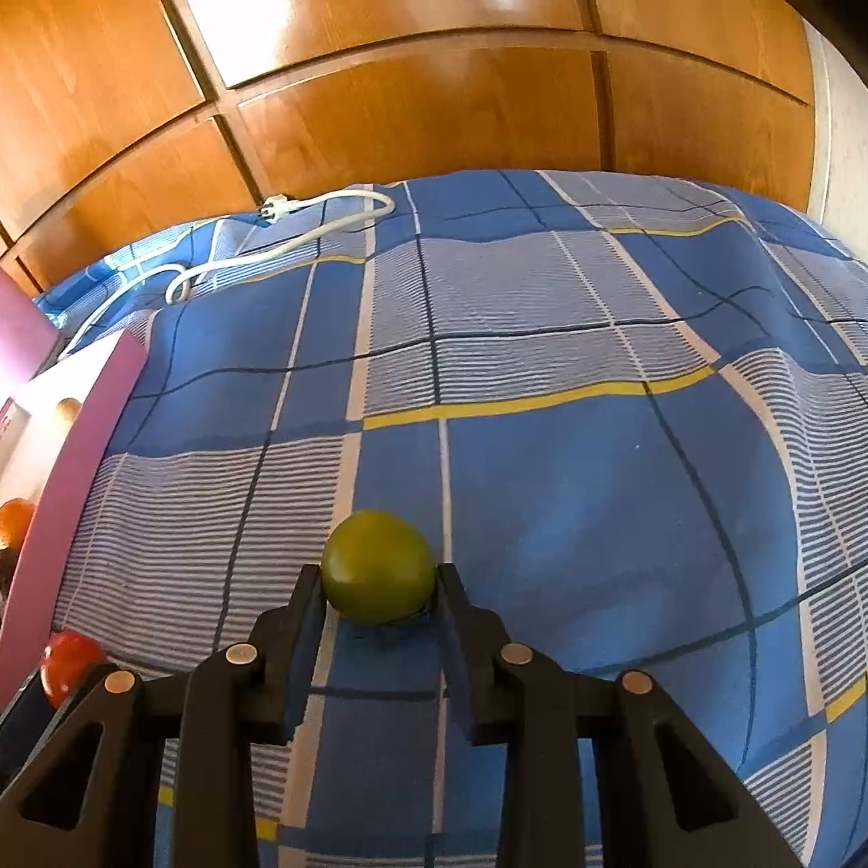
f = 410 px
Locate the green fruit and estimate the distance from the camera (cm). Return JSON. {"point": [378, 567], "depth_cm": 11}
